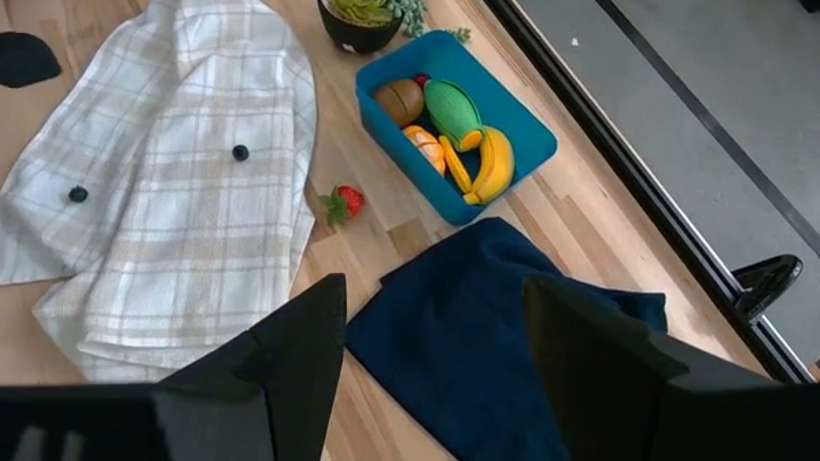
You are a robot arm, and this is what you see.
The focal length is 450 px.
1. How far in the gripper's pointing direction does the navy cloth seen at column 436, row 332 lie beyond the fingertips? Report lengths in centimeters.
approx. 25 cm
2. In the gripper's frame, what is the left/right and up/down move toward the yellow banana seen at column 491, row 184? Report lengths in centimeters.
right: 8 cm; down: 7 cm
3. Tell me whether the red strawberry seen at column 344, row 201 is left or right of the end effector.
left
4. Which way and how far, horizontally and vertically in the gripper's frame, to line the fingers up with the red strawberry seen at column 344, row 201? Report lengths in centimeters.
left: 6 cm; down: 8 cm
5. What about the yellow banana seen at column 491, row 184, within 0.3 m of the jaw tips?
no
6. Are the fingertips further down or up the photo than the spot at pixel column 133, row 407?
up
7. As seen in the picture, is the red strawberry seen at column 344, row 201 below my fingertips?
no
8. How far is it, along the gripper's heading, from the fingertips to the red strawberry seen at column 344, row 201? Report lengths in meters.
approx. 0.30 m
